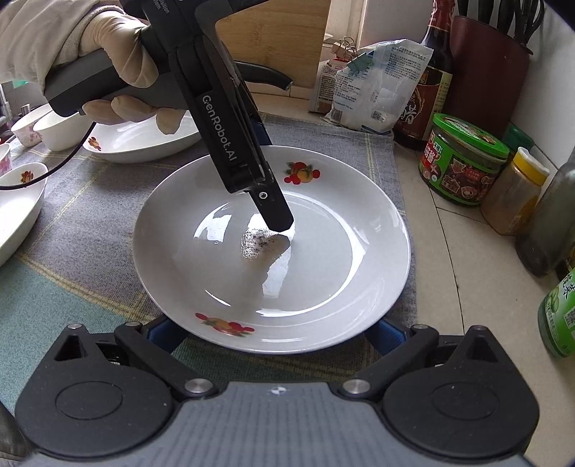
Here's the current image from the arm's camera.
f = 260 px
Prompt: How far away does point (260, 168) sit from the point where this was shot in mm? Digits only.
Response: 125

Prompt: camera to point (262, 357) distance pls
Use mm. Digits only.
Response: 137

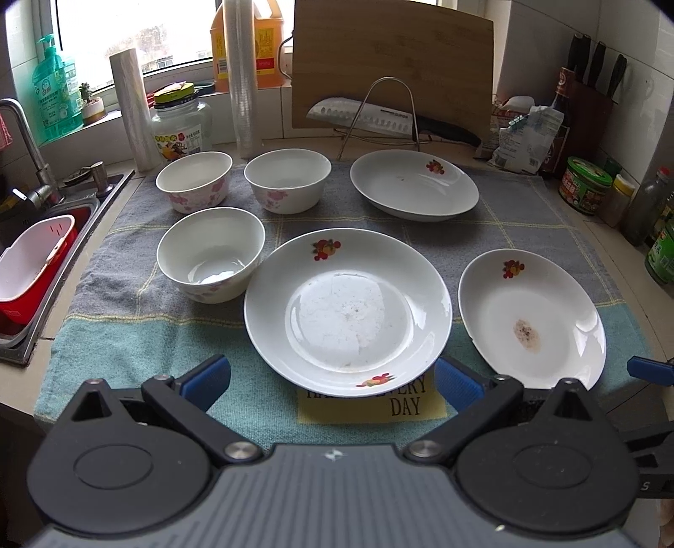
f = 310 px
Prompt: How far away does point (524, 324) sit from the point where this was shot in mm? Digits only.
Response: 276

Prompt: camera to point (148, 81) distance pls
Use mm. Digits only.
Response: 509

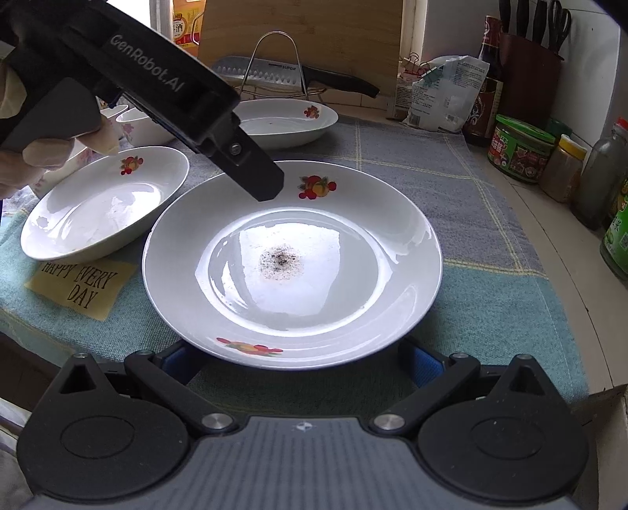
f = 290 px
Prompt: How far away does point (63, 340) sit from the point where this was shot in mm? Digits only.
Response: 139

Prompt: camera to point (311, 236) distance pls
Use mm. Digits only.
Response: 204

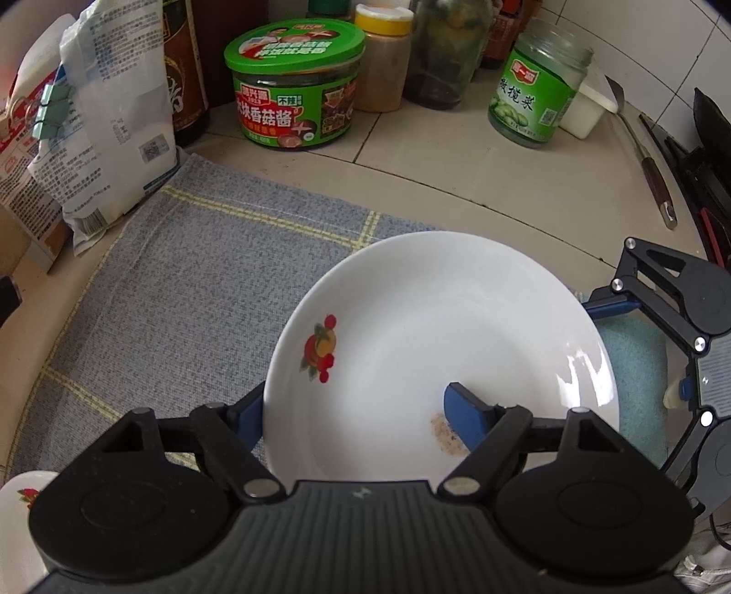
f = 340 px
Prompt: How far away does point (309, 251) sit from the point where this was shot in mm? Digits only.
Response: 192

Prompt: camera to point (380, 97) distance pls
Use mm. Digits only.
Response: 255

